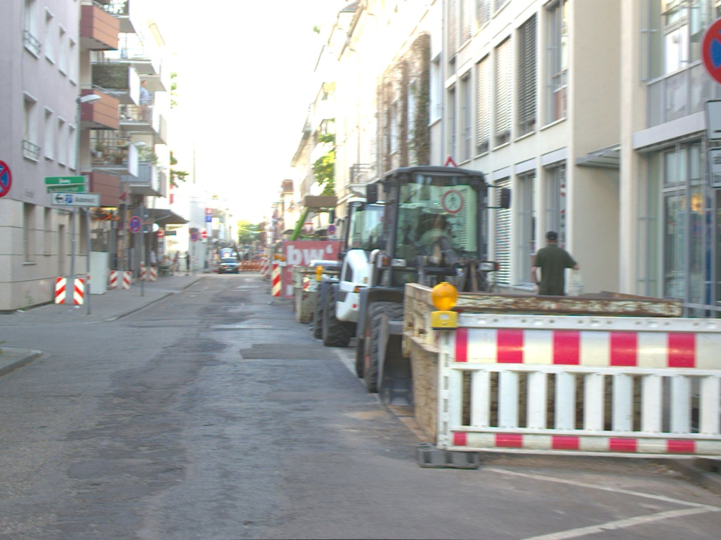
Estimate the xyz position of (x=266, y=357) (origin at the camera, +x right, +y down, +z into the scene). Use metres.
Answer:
(-1.33, 1.24, 21.96)

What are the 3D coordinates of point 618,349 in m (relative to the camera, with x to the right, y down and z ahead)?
(1.82, 0.55, 10.89)

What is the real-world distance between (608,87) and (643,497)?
1868 centimetres

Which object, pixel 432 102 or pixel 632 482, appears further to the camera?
pixel 432 102

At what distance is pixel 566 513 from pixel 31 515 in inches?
120

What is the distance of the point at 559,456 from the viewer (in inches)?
451

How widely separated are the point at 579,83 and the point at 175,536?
22.2 m

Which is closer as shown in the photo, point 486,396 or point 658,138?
point 486,396

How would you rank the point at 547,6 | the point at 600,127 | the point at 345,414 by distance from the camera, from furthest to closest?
the point at 547,6 → the point at 600,127 → the point at 345,414

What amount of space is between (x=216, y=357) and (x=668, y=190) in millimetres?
7250

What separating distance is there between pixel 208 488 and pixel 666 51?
50.6 ft

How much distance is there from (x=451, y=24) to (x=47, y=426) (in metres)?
37.2

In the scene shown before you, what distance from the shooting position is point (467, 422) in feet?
36.4

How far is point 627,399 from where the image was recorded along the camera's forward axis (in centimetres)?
1192

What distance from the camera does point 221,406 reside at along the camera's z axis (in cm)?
1496

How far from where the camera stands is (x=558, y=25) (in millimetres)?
30795

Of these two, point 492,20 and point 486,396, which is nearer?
point 486,396

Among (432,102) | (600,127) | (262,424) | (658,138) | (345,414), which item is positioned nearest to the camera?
(262,424)

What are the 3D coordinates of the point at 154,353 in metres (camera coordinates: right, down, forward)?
(-3.00, 1.21, 22.53)

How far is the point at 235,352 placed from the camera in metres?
22.9

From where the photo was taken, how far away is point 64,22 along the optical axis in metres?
44.7

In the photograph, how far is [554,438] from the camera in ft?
35.8

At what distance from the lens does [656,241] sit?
2337cm
